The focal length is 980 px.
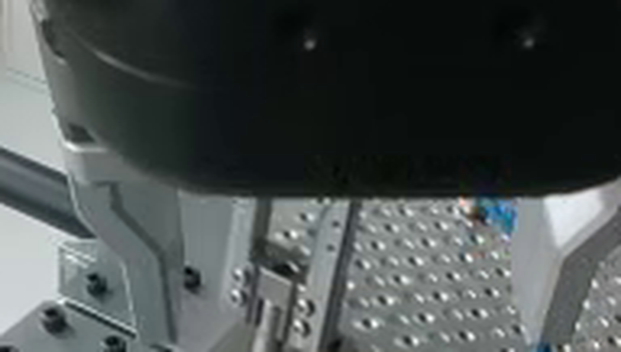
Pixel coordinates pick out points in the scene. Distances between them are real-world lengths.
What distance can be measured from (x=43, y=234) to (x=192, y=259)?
48.48 inches

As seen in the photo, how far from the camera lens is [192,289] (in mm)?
438

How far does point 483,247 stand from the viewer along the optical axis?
1.678 feet

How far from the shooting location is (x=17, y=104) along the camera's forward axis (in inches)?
76.38

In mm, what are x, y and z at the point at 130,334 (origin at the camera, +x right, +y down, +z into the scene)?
(-75, 67, 407)

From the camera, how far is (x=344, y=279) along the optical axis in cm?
24.3

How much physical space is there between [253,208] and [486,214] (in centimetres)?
31.7

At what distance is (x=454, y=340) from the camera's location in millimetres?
440

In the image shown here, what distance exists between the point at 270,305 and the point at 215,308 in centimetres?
18.1

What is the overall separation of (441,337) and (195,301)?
112 millimetres

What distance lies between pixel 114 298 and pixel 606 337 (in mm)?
228

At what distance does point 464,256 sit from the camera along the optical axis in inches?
19.72

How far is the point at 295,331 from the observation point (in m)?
0.25

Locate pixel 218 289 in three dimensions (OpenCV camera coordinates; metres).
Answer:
(-0.042, 0.051, 0.442)

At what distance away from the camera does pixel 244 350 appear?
15.87 inches

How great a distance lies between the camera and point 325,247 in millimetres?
237

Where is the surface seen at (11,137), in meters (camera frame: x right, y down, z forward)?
(-0.560, -0.073, 1.835)

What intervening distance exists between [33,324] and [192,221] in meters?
0.11
